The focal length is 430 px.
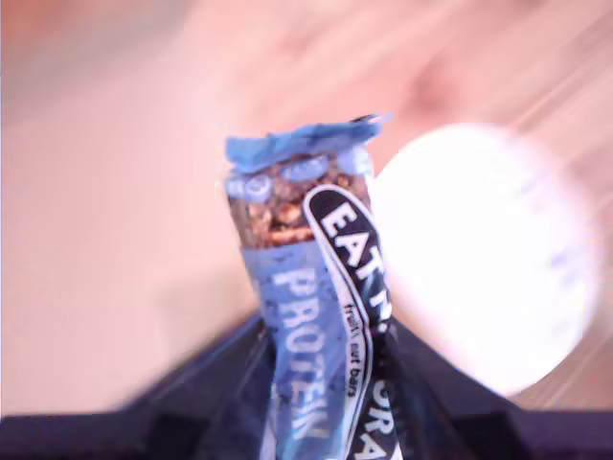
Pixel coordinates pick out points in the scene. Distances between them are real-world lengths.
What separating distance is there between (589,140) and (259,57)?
0.298 m

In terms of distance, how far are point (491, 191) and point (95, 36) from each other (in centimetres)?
34.3

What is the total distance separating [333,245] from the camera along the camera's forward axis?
0.109 m

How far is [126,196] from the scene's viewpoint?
1.065 ft

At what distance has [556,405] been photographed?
0.332 metres

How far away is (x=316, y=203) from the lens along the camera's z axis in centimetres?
10.8

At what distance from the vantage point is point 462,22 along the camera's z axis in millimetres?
393

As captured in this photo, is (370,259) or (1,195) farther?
(1,195)

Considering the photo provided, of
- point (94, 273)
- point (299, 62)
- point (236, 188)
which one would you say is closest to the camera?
point (236, 188)

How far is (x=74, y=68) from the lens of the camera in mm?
341

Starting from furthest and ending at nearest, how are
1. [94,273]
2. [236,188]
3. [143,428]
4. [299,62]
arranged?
1. [299,62]
2. [94,273]
3. [236,188]
4. [143,428]

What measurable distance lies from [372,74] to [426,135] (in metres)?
0.073

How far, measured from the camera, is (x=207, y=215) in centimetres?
32.8

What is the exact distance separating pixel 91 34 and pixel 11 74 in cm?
6.7

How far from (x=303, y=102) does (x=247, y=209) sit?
27.1 cm

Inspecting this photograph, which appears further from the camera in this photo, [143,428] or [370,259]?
[370,259]

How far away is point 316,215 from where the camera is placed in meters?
0.108

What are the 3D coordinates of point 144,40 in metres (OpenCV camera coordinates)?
(-0.137, -0.157, 0.353)

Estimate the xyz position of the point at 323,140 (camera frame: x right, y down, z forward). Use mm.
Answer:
(3, -24, 110)

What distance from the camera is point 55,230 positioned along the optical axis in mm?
312

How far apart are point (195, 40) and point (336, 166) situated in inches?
12.02

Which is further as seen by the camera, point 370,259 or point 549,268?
point 549,268

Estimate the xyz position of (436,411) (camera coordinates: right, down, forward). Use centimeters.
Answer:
(2.3, 3.3, 8.3)
